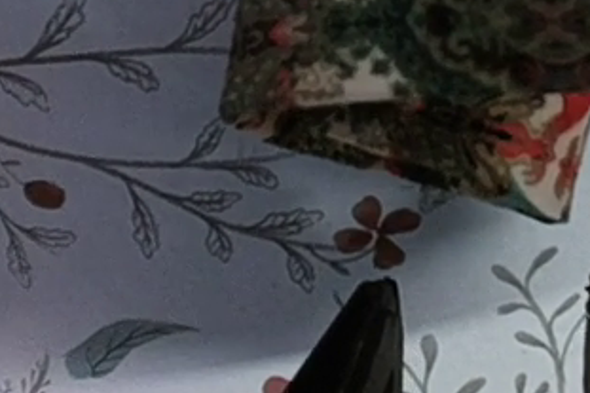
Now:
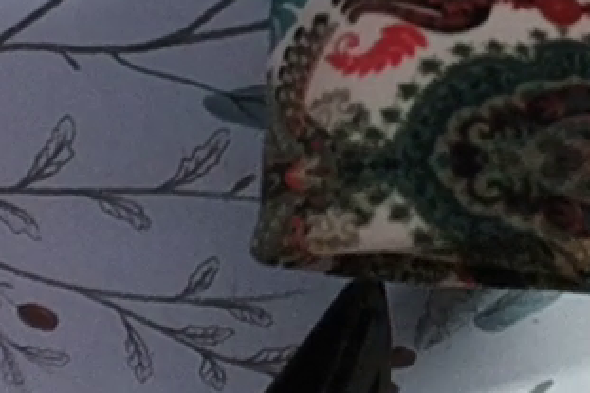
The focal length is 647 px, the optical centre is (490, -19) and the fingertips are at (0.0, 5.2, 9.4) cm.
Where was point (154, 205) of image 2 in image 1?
[162, 65]
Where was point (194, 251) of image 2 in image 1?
[201, 110]
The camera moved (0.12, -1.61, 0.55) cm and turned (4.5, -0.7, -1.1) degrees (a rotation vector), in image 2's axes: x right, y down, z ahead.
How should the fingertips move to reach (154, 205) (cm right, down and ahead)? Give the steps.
Match in image 1: (162, 65)
Lens distortion: too large to triangulate
Depth: about 9.2 cm
Right of the camera: about -5.5 cm
Down from the camera: about 3.7 cm
Offset = (right, down, depth) - fingertips = (-5.5, 3.7, 9.2) - (0.0, 5.2, 9.4) = (-5.5, -1.5, -0.2) cm
Between the fingers? no
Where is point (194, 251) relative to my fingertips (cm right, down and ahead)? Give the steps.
Match in image 1: (201, 110)
Lens distortion: too large to triangulate
Depth: about 9.4 cm
Right of the camera: about -4.9 cm
Down from the camera: about 4.5 cm
Offset = (right, down, depth) - fingertips = (-4.9, 4.5, 9.4) - (0.0, 5.2, 9.4) = (-4.9, -0.7, 0.0) cm
Between the fingers? maybe
